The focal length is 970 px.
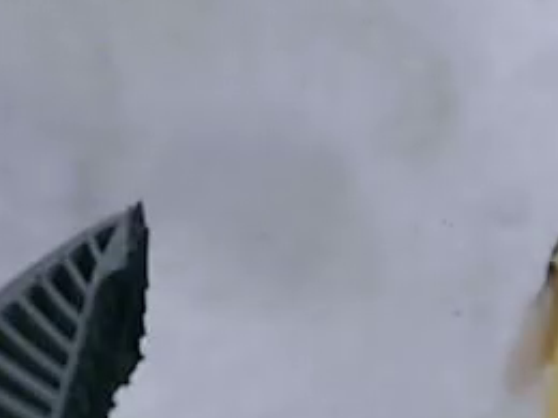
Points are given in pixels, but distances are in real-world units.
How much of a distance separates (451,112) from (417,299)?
28 millimetres

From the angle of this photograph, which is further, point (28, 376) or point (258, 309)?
point (258, 309)

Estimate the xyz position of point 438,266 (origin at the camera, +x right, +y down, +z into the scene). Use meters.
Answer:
(0.023, 0.008, 0.146)

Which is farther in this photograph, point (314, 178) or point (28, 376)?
point (314, 178)

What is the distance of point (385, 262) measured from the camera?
14.5 cm

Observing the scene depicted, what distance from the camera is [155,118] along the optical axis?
5.26 inches

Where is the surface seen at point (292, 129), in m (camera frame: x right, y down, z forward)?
(0.002, -0.011, 0.138)

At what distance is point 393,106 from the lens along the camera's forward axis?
14.0cm

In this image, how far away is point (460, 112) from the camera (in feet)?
0.465

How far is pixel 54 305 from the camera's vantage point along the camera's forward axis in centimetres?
10.8

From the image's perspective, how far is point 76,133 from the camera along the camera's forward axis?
0.132 m

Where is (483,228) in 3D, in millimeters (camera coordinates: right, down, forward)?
(30, 3, 146)

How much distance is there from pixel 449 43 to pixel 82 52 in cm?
5.2

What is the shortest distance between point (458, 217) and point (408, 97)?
0.064 feet

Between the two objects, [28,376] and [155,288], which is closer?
[28,376]

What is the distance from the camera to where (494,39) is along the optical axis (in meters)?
0.140

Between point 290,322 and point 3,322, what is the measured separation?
0.050 metres

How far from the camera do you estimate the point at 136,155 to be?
13.4 centimetres

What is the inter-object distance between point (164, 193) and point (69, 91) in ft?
0.064

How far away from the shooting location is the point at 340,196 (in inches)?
5.55

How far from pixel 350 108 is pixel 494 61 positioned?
0.022m
